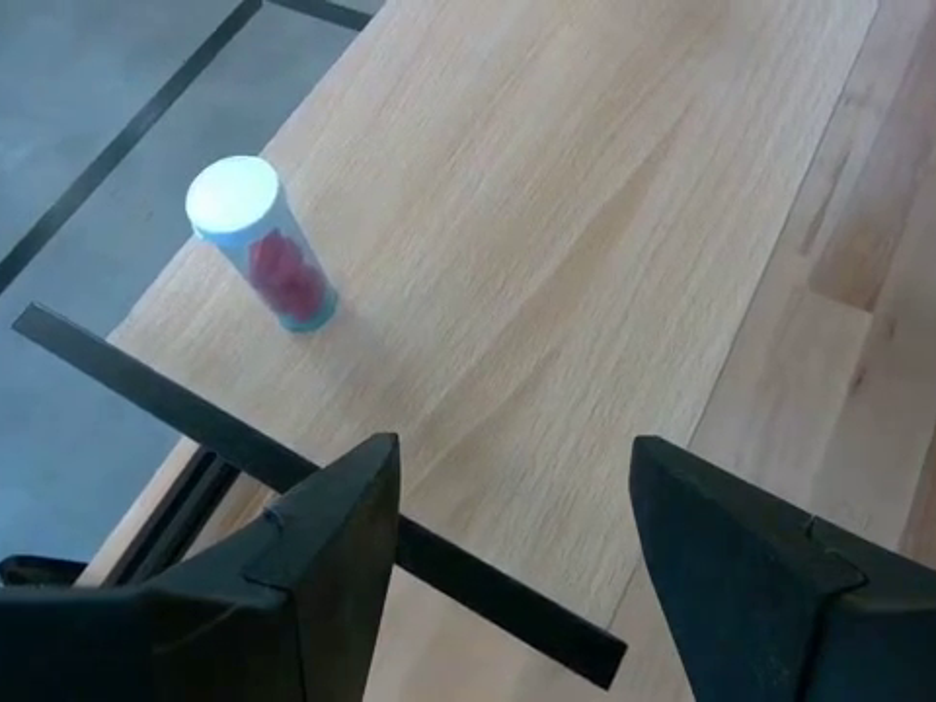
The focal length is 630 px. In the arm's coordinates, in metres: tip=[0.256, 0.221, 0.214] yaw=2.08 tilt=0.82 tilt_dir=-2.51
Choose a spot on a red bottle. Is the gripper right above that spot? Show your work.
Red bottle: pixel (266, 248)
Where the gripper would land: (543, 549)
Offset right in the picture ~ -0.070 m
Offset up in the picture ~ 0.071 m
Picture right, in the arm's axes = (cos(yaw), sin(yaw)) = (cos(2.08), sin(2.08)) = (-0.487, 0.873)
Picture up, in the arm's axes = (-sin(yaw), cos(yaw)) = (-0.873, -0.487)
Move = offset right * picture right + offset up * picture up = -0.070 * (-0.487, 0.873) + 0.071 * (-0.873, -0.487) = (-0.028, -0.096) m
Goal = tip + move = (0.256, 0.221) + (-0.028, -0.096) = (0.228, 0.125) m
Length of the move = sqrt((-0.028)**2 + (-0.096)**2) = 0.100 m
Lined up (within 0.02 m)? 0.100 >= 0.02, so no
